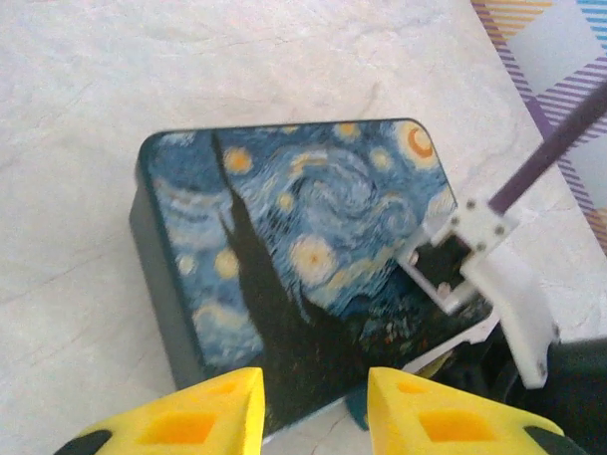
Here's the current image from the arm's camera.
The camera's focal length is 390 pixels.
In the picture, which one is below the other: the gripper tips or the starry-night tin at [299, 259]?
the gripper tips
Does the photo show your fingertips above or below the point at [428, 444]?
above
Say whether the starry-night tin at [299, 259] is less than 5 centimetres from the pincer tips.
no
